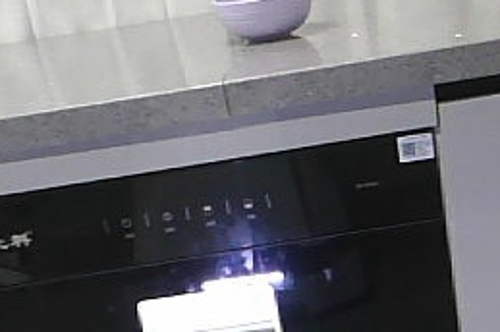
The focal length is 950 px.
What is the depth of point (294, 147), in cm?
107.0
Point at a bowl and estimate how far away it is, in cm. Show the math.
Pixel: (259, 14)
Edges: (221, 20), (309, 6)
Size in the image = sqrt((309 - 221)**2 + (20 - 6)**2) = 89 px
Actual size ~ 11.3 cm
Depth = focal length * actual size / size in the image = 950 * 11.3 / 89 = 120.6 cm
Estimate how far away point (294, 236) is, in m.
1.11
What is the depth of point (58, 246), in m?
1.10
